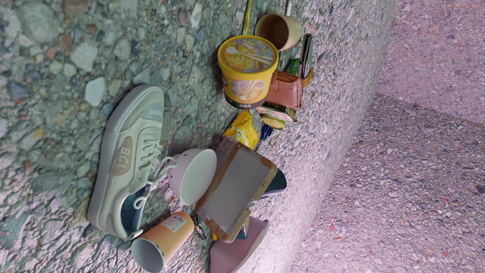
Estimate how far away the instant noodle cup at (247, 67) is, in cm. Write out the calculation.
Edge pixels: (247, 34), (247, 109)
Real span across the view ≈ 15.4 cm
Apparent span = 109 - 34 = 75 px
Focal length ≈ 350 px
Depth = focal length × real span / apparent span = 350 × 15.4 / 75 = 71.9 cm
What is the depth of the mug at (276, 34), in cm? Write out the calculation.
Edge pixels: (254, 32), (302, 32)
Real span across the view ≈ 11.4 cm
Apparent span = 302 - 254 = 48 px
Depth = focal length × real span / apparent span = 350 × 11.4 / 48 = 83.1 cm
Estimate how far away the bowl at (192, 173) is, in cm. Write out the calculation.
Edge pixels: (192, 148), (192, 204)
Real span across the view ≈ 11.0 cm
Apparent span = 204 - 148 = 56 px
Depth = focal length × real span / apparent span = 350 × 11.0 / 56 = 68.8 cm
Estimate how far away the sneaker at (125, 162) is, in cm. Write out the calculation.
Edge pixels: (152, 84), (121, 239)
Real span across the view ≈ 23.9 cm
Apparent span = √((152 - 121)² + (239 - 84)²) = 158 px
Depth = focal length × real span / apparent span = 350 × 23.9 / 158 = 52.9 cm
